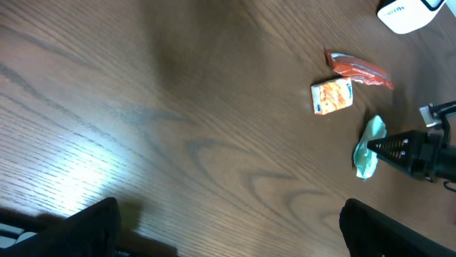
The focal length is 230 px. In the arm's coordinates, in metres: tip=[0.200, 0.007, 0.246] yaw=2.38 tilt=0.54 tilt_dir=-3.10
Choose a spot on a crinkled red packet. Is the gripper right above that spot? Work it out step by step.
Crinkled red packet: at (353, 68)
Where the gripper would land: (159, 138)
Gap right in the image ≈ 0.346 m
Gap up in the image ≈ 0.124 m
Image right, in the arm's axes = (cos(yaw), sin(yaw)) = (cos(2.38), sin(2.38)) = (-0.724, 0.690)
Image up, in the arm's axes = (-sin(yaw), cos(yaw)) = (-0.690, -0.724)
Move = gap right × image right + gap up × image up = 0.346 × (-0.724, 0.690) + 0.124 × (-0.690, -0.724) = (-0.336, 0.149) m
Target = tip + move = (0.200, 0.007) + (-0.336, 0.149) = (-0.136, 0.156) m
Length of the move = √((-0.336)² + 0.149²) = 0.368 m
Lined up (within 0.02 m)? 0.368 ≥ 0.02, so no
